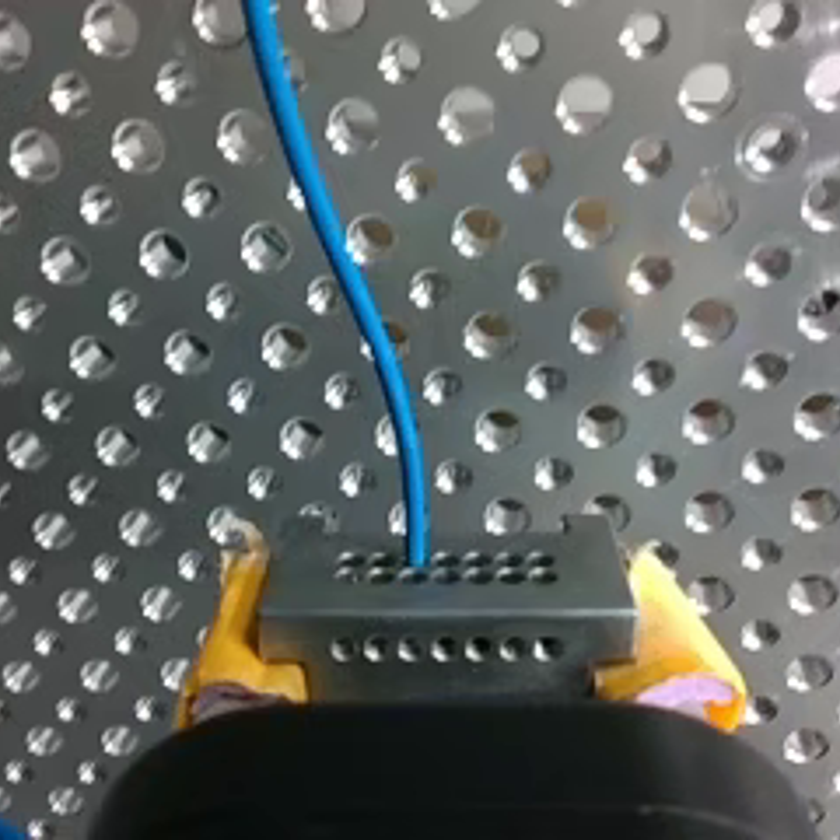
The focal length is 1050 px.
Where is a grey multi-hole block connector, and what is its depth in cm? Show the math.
Pixel: (498, 621)
Edges: (260, 611), (634, 606)
Size in the image = sqrt((634 - 260)^2 + (611 - 606)^2) = 374 px
Actual size ≈ 4.0 cm
Depth = focal length * actual size / size in the image = 1050 * 4.0 / 374 = 11.2 cm
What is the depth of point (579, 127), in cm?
18.0
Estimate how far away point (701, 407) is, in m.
0.204
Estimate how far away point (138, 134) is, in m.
0.191
